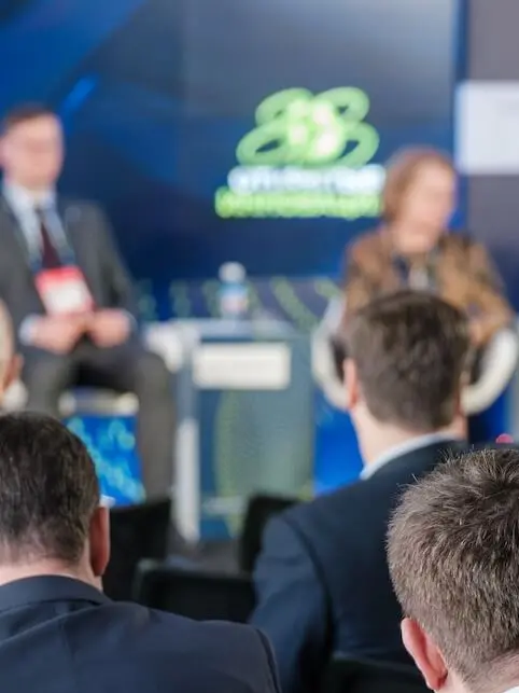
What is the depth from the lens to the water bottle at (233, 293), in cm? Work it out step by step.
Opposite edges: (234, 261), (233, 319)
Physical size parallel to the image plane ~ 25.9 cm
Apparent size = sqrt((234 - 233)**2 + (319 - 261)**2) = 58 px
Focal length ~ 2750 px
Distance = focal length * physical size / apparent size = 2750 * 25.9 / 58 = 1228.0 cm
